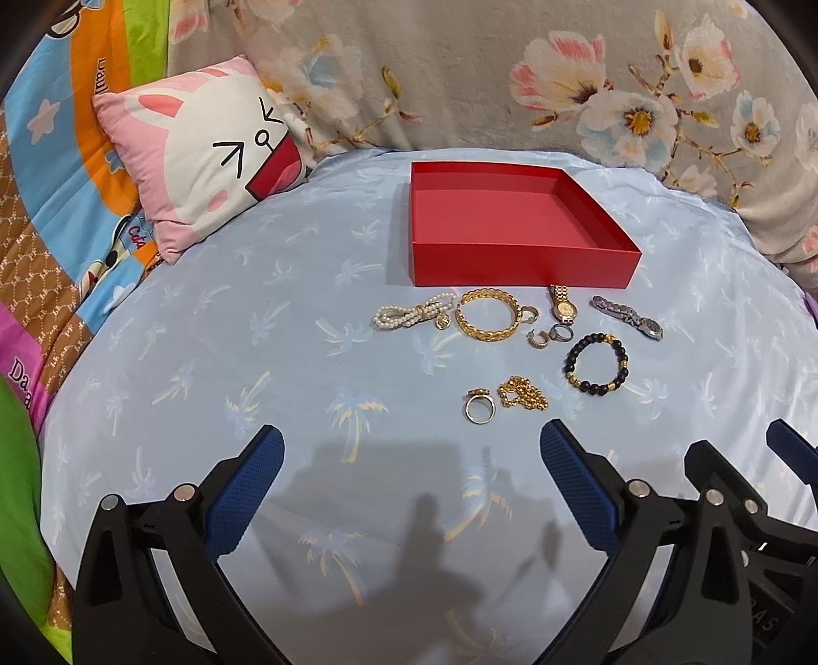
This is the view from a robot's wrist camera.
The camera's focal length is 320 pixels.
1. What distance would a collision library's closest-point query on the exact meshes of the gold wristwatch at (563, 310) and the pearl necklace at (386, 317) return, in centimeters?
9.3 cm
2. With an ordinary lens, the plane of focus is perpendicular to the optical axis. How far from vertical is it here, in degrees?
48 deg
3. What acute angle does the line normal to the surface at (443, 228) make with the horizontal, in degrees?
89 deg
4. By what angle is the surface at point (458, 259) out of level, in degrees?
90 deg
